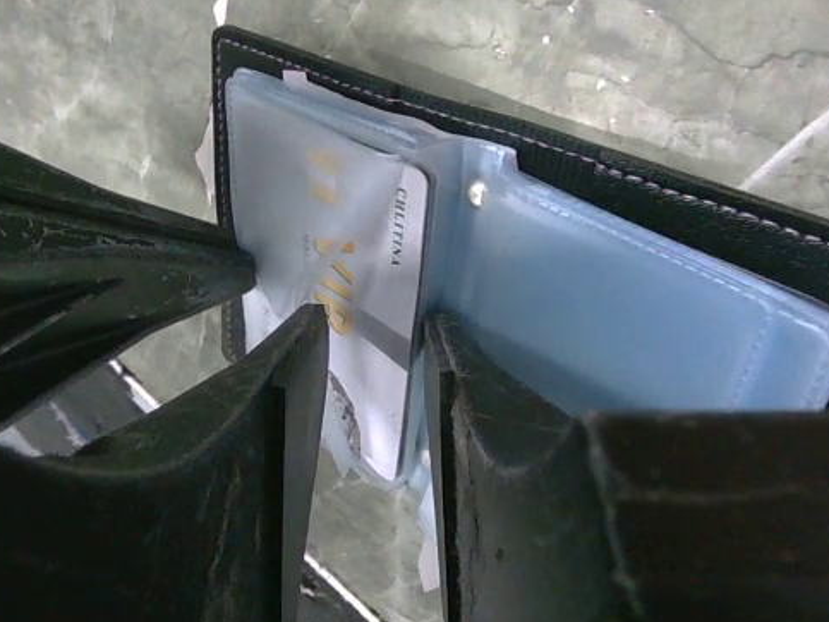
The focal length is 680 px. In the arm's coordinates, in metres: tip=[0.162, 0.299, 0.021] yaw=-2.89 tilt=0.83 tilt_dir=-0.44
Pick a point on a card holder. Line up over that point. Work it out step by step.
Card holder: pixel (697, 219)
Going straight down, the gripper lands at: (386, 315)
Offset right in the image ≈ 0.058 m
Offset up in the image ≈ 0.035 m
Image right, in the arm's axes = (cos(yaw), sin(yaw)) = (cos(-2.89), sin(-2.89)) = (-0.969, -0.249)
Image up, in the arm's axes = (-sin(yaw), cos(yaw)) = (0.249, -0.969)
Move = offset right × image right + offset up × image up = 0.058 × (-0.969, -0.249) + 0.035 × (0.249, -0.969) = (-0.047, -0.048) m
New position = tip + move = (0.162, 0.299) + (-0.047, -0.048) = (0.115, 0.251) m
Length of the move = √((-0.047)² + (-0.048)²) = 0.067 m
Lined up before the move (within 0.02 m)? 0.067 ≥ 0.02, so no
